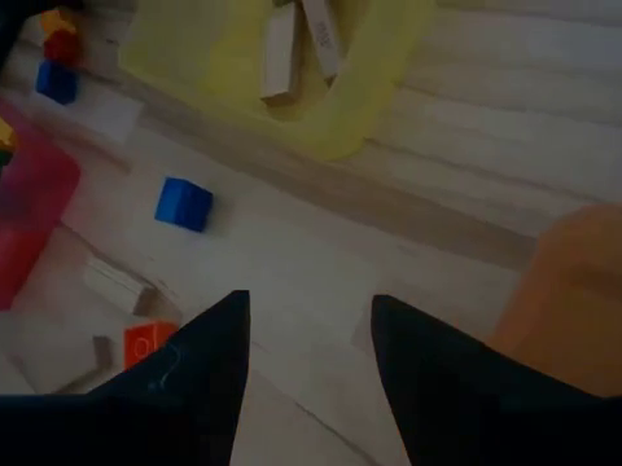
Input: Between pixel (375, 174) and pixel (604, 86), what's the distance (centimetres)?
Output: 12.1
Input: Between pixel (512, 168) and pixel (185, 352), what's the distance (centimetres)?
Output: 21.2
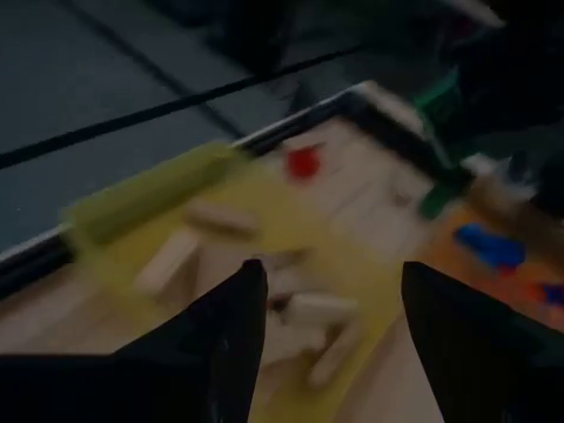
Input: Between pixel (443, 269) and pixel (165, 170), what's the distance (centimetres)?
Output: 33.5
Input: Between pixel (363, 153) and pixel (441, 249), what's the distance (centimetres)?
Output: 20.5
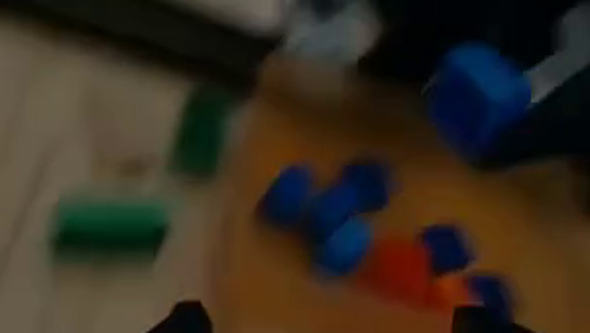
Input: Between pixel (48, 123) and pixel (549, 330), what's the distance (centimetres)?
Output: 37.5
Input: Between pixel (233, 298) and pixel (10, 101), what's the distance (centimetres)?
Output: 19.5
